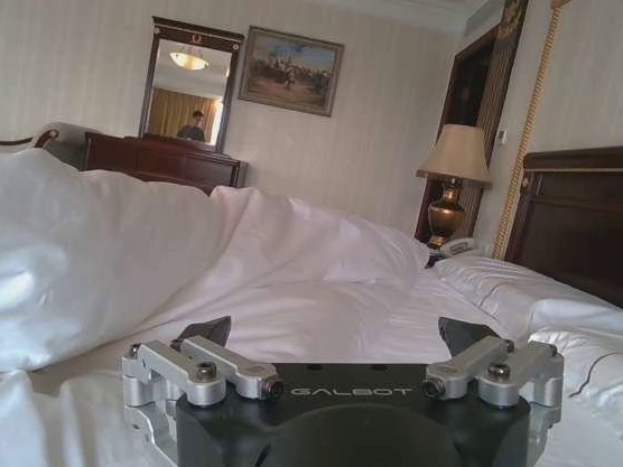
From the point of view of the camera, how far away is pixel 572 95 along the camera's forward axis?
1891mm

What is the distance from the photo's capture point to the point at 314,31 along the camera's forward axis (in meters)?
3.598

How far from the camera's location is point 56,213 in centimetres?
31.6

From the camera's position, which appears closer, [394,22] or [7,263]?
[7,263]

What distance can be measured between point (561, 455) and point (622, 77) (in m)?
1.545

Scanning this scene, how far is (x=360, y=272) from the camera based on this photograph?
90.1cm

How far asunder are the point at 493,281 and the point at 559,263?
45.3 centimetres

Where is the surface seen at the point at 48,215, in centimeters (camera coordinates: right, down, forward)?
(-18.6, -1.3, 31.0)

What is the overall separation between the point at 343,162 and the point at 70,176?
3491mm

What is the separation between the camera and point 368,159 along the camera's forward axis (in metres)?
3.765

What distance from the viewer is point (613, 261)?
1433 mm

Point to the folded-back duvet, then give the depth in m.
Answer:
(75, 244), 0.325 m

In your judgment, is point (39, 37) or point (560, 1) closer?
point (560, 1)

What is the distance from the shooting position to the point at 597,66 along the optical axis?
1751 millimetres

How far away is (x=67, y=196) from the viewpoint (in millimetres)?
329

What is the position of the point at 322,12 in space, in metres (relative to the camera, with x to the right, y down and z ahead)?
(0.088, -1.826, 3.576)

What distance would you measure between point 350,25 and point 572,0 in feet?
6.300

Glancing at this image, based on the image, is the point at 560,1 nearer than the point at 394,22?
Yes
